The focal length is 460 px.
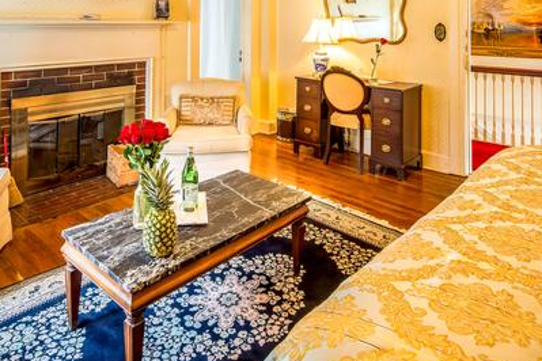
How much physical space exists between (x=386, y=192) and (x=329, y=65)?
6.54ft

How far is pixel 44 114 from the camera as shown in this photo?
397cm

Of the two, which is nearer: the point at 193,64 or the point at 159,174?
the point at 159,174

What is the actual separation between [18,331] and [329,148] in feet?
11.3

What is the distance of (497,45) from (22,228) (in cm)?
613

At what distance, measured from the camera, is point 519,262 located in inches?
48.6

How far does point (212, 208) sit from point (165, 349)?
28.5 inches

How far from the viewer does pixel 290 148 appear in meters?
5.52

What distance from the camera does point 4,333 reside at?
213 centimetres

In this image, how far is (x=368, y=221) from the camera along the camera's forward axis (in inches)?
134

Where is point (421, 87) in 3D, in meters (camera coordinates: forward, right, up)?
(4.72, 1.55, 0.96)

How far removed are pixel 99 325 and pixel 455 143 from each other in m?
3.71

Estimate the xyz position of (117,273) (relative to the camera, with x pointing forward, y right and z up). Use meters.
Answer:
(1.78, -0.59, -0.36)

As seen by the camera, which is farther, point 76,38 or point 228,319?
point 76,38

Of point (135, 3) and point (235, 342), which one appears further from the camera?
point (135, 3)

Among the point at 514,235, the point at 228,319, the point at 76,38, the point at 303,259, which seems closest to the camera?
the point at 514,235

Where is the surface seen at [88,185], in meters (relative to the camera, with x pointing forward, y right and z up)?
(4.17, -1.64, -0.04)

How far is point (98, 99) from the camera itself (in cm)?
434

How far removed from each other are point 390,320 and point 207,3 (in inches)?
270

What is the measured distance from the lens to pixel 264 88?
6.04 m

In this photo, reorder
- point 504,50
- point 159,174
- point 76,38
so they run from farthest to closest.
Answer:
point 504,50 → point 76,38 → point 159,174

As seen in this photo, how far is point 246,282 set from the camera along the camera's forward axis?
2.57m

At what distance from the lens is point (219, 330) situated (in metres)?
2.17
